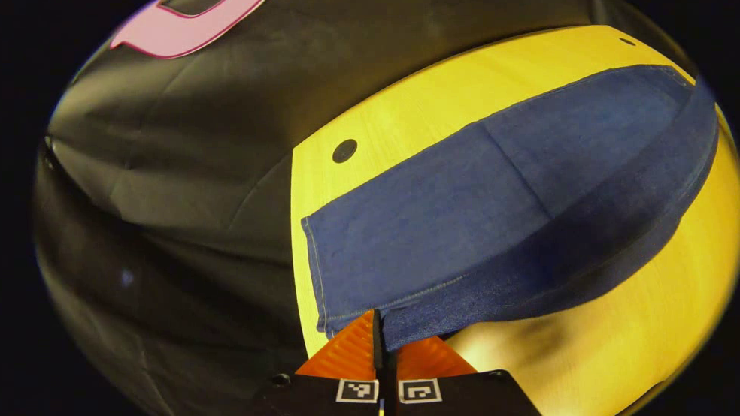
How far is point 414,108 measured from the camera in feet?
1.351

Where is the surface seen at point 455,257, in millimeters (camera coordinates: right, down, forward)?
(91, 59, 240)

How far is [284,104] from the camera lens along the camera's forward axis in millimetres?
446

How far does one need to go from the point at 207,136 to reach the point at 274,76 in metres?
0.209

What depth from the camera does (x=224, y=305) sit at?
525mm

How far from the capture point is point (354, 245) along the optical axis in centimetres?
32.3

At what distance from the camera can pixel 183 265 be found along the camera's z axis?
52.0 cm

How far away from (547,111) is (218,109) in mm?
578

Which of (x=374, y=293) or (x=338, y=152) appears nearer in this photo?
(x=374, y=293)

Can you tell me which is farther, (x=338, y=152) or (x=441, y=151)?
(x=338, y=152)

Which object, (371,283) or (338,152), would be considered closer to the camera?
(371,283)

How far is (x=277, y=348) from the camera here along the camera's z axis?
0.523 meters

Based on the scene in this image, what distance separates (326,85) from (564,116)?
0.438 m

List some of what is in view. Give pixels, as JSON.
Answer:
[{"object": "yellow table", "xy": [627, 348]}]

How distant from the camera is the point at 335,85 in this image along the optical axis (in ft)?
1.460

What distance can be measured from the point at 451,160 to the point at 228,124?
17.85 inches

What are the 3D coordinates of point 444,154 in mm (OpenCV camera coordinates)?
(102, -85, 312)

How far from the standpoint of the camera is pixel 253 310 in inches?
22.98
